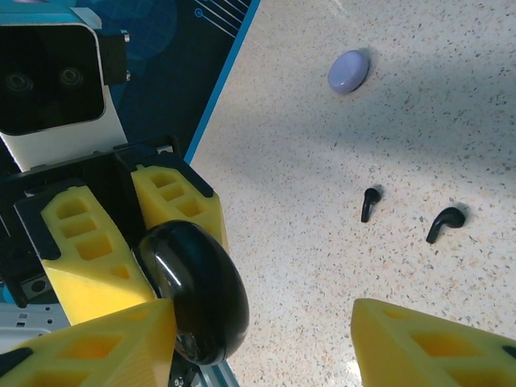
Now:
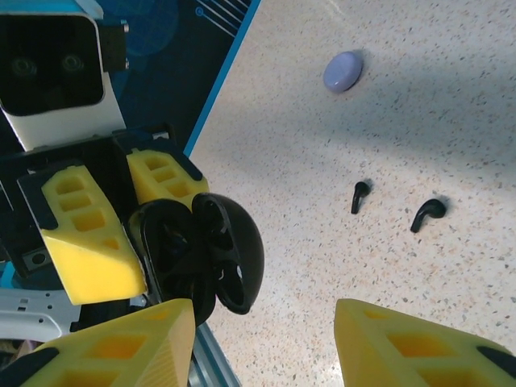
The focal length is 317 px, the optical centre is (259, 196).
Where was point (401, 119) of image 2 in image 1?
[413, 121]
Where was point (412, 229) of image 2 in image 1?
[428, 239]
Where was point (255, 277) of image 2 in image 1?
moved
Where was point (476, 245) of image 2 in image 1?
[499, 258]
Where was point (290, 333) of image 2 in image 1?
[299, 348]
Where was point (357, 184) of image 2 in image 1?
[367, 190]
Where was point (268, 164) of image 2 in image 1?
[272, 168]
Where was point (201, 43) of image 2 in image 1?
[200, 44]
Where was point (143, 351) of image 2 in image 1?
on the gripper
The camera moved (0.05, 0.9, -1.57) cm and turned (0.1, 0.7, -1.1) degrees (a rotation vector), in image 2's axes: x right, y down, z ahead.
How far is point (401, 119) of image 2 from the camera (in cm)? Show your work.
Match in image 1: (413, 121)
Lens distortion: small
Corrected for the turn = (413, 121) rotated by (-0.1, -0.7, 1.1) degrees = (410, 125)
Shift in x = 410 - 401 = 9 px, too small to triangulate
Depth ≈ 30.5 cm
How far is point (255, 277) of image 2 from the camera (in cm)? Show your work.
Match in image 1: it moved, so can't triangulate
Depth ≈ 11.1 cm
